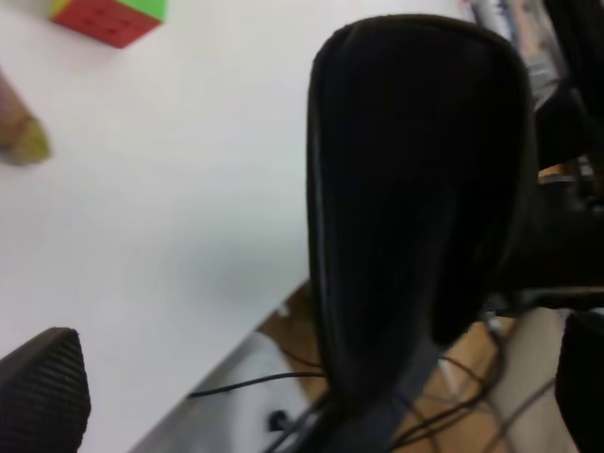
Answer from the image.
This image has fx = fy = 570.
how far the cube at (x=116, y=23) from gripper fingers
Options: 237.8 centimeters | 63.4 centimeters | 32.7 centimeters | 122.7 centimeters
32.7 centimeters
